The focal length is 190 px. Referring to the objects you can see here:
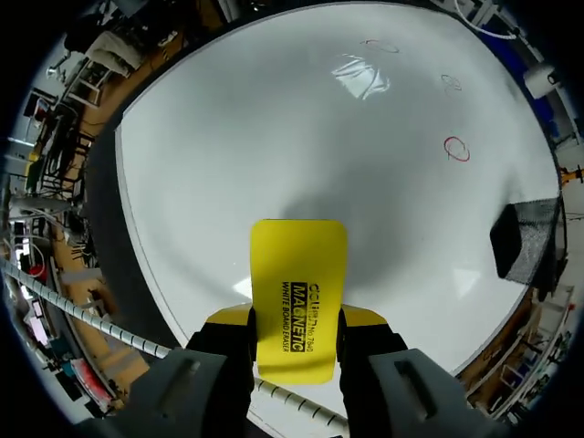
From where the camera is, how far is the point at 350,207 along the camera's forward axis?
0.484 ft

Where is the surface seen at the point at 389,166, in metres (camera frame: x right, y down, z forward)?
(0.079, -0.049, 0.146)

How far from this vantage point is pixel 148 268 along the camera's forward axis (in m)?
0.16

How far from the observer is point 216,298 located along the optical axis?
6.06 inches

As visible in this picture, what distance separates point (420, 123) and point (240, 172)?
180mm

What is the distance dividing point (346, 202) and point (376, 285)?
7.3cm

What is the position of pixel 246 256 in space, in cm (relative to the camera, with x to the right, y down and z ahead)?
(-4.1, 2.7, 15.3)

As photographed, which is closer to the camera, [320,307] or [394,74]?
[320,307]

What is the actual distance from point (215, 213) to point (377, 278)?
0.482 ft

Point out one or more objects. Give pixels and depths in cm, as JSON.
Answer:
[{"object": "eraser", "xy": [298, 291], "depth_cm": 8.8}]

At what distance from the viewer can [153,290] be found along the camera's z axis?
161 millimetres

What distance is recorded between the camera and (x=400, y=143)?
0.14m

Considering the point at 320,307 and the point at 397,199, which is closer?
the point at 320,307

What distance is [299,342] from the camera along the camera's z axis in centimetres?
8.8

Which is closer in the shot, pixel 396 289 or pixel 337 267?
pixel 337 267

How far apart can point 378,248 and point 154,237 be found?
21.6 cm

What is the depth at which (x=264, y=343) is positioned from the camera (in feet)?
0.29

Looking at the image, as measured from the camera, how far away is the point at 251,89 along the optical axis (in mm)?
158
